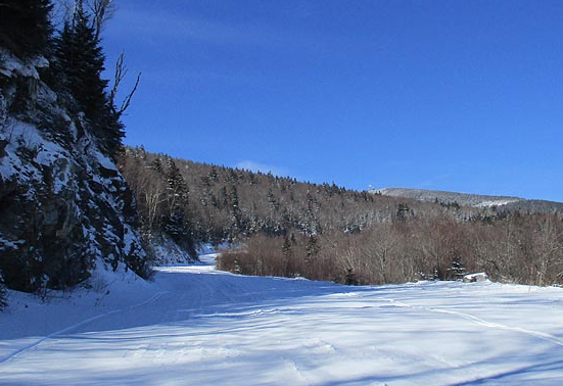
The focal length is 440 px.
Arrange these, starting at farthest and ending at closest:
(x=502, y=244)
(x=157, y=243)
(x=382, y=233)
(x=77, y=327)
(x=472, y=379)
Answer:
(x=157, y=243)
(x=382, y=233)
(x=502, y=244)
(x=77, y=327)
(x=472, y=379)

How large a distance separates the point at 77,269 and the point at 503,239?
106 ft

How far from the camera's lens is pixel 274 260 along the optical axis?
171 ft

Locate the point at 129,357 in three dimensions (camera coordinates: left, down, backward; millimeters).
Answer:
(1830, 2008, -5497)

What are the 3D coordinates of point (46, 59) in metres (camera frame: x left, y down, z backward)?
(7.69, -4.38, -15.62)

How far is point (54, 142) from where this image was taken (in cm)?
1475

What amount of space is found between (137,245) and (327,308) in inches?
626

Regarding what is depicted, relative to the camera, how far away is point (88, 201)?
17.9 metres

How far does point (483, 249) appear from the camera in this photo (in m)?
35.8

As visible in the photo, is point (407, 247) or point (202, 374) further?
point (407, 247)

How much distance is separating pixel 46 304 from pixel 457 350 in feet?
30.9

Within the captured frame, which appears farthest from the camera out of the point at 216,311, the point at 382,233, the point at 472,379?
the point at 382,233

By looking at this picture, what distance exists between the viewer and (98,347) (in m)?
6.33

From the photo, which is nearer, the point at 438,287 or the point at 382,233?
the point at 438,287

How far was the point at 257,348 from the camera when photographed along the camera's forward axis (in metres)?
5.66

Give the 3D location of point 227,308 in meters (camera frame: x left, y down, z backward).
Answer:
(1.38, 3.03, -11.59)

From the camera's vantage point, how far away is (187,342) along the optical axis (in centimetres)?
637

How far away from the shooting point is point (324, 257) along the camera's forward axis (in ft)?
171

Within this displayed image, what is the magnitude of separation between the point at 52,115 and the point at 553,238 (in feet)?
104

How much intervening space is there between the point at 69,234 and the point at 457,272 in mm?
30301

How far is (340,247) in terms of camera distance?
51.4 metres

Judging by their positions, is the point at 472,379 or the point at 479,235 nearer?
the point at 472,379

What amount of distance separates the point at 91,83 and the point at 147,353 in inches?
781
